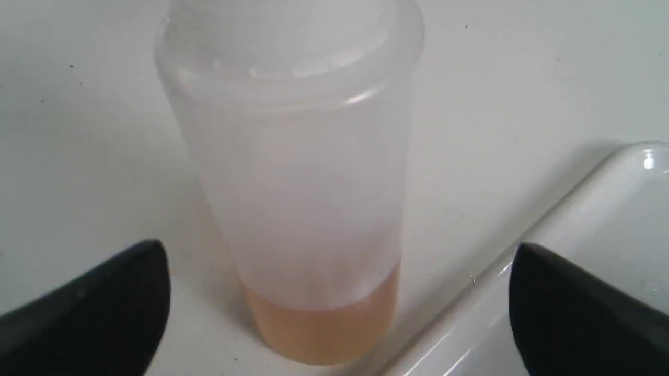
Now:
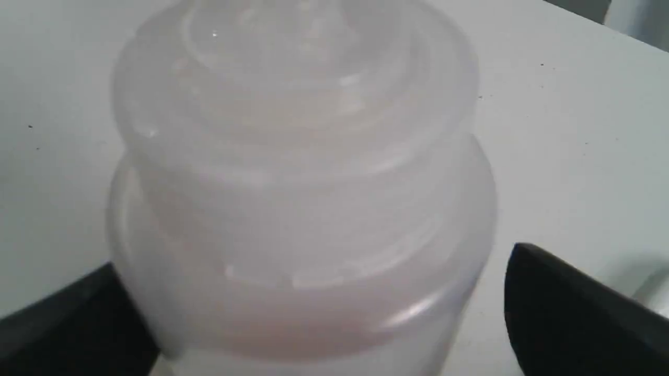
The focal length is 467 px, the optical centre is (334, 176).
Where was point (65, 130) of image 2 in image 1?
[107, 67]
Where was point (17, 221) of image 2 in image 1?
[77, 138]
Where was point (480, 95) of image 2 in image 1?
[470, 27]
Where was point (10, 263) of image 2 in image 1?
[76, 169]
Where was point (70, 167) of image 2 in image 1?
[116, 96]
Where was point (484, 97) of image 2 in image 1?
[474, 29]
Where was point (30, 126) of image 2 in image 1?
[77, 65]
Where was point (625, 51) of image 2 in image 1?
out of view
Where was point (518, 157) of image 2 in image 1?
[503, 76]
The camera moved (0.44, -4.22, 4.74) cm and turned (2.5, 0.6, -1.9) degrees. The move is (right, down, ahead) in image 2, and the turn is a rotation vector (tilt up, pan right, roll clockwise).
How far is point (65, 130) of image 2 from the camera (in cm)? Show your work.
In image 1: (107, 67)
Lens distortion: small
Corrected for the turn = (107, 67) rotated by (-2.5, -0.6, 1.9) degrees = (107, 80)
Disparity in y = 80 − 130 = -50 px
Pixels from centre = 80 − 176 = -96 px
Depth = (focal length × move down − pixels from centre × move ahead) / disparity = (467 × (-4.22) − (-96) × 4.74) / (-50) = (-1970.74 − (-455.04)) / (-50) = -1515.7 / (-50) = 30.3 cm
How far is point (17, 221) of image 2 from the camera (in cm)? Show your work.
In image 1: (77, 138)
Lens distortion: small
Corrected for the turn = (77, 138) rotated by (-2.5, -0.6, 1.9) degrees = (72, 150)
Disparity in y = 150 − 221 = -71 px
Pixels from centre = 150 − 176 = -26 px
Depth = (focal length × move down − pixels from centre × move ahead) / disparity = (467 × (-4.22) − (-26) × 4.74) / (-71) = (-1970.74 − (-123.24)) / (-71) = -1847.5 / (-71) = 26.0 cm
